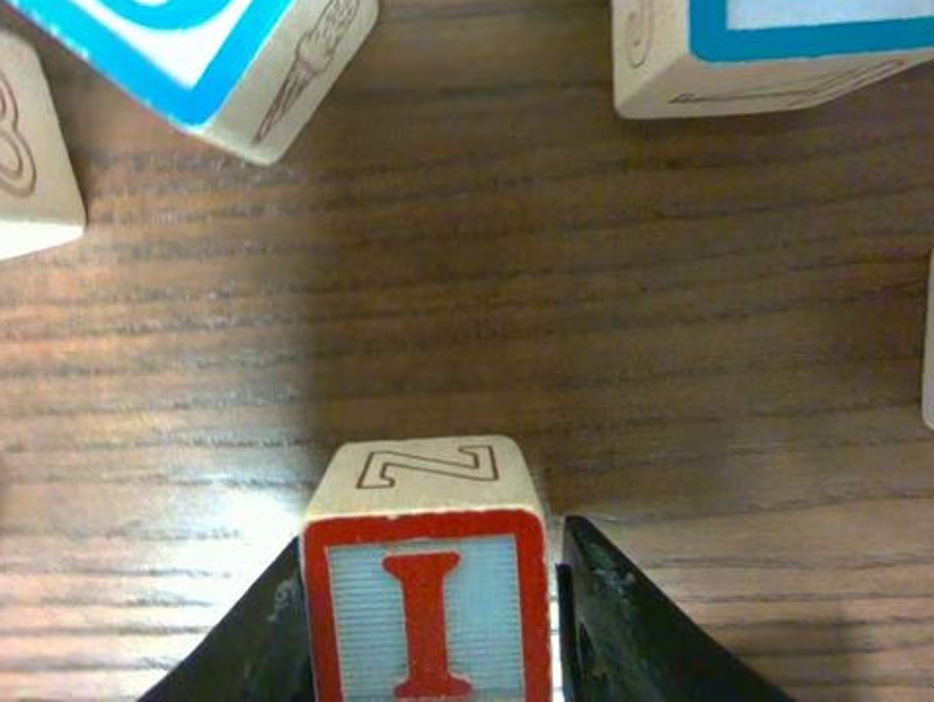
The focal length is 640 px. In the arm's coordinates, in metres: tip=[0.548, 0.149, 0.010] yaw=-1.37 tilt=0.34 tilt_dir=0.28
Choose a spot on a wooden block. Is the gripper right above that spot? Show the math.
Wooden block: at (424, 573)
Going straight down, the gripper lands at: (424, 579)
Offset right in the image ~ 0.000 m
Offset up in the image ~ 0.011 m
Image right, in the arm's axes = (cos(yaw), sin(yaw)) = (cos(-1.37), sin(-1.37)) = (0.199, -0.980)
Image up, in the arm's axes = (-sin(yaw), cos(yaw)) = (0.980, 0.199)
Move = offset right * image right + offset up * image up = 0.000 * (0.199, -0.980) + 0.011 * (0.980, 0.199) = (0.011, 0.002) m
Goal = tip + move = (0.548, 0.149) + (0.011, 0.002) = (0.559, 0.151) m
Distance to move = sqrt(0.011**2 + 0.002**2) = 0.011 m
Lined up (within 0.02 m)? 0.011 < 0.02, so yes
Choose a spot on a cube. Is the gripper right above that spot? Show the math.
Cube: at (716, 55)
Going straight down, the gripper lands at: (424, 579)
Offset right in the image ~ 0.031 m
Offset up in the image ~ 0.068 m
Image right, in the arm's axes = (cos(yaw), sin(yaw)) = (cos(-1.37), sin(-1.37)) = (0.199, -0.980)
Image up, in the arm's axes = (-sin(yaw), cos(yaw)) = (0.980, 0.199)
Move = offset right * image right + offset up * image up = 0.031 * (0.199, -0.980) + 0.068 * (0.980, 0.199) = (0.073, -0.017) m
Goal = tip + move = (0.548, 0.149) + (0.073, -0.017) = (0.621, 0.132) m
Distance to move = sqrt(0.073**2 + (-0.017)**2) = 0.075 m
Lined up (within 0.02 m)? 0.075 >= 0.02, so no
